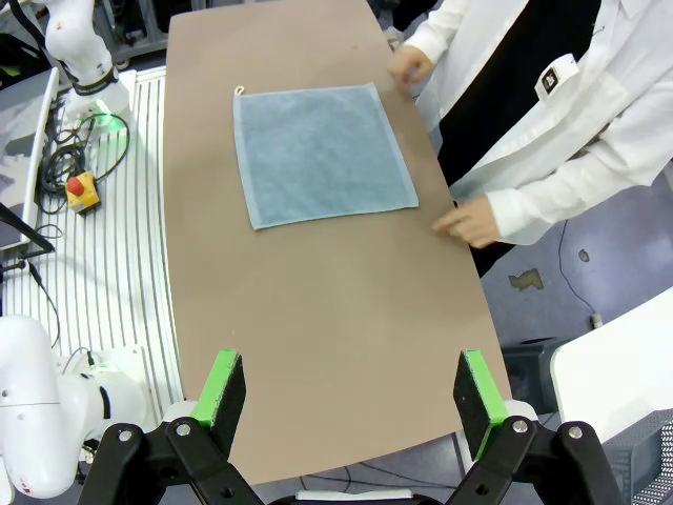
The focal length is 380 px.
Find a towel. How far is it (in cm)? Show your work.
Position in the image: (321, 153)
Opposite edges: (237, 163), (397, 141)
Span in the image = sqrt((397 - 237)^2 + (163 - 141)^2) = 162 px
Real span: about 35.3 cm
Depth = focal length * real span / span in the image = 380 * 35.3 / 162 = 82.8 cm
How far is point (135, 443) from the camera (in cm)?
8.0
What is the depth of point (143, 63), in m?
1.818
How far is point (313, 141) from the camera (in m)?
0.792
